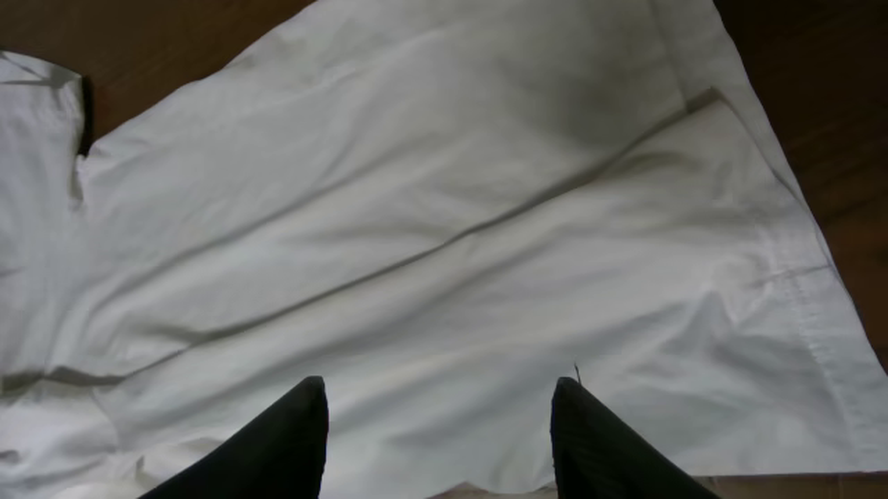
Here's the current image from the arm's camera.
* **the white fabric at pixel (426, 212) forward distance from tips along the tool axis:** 16.5 cm
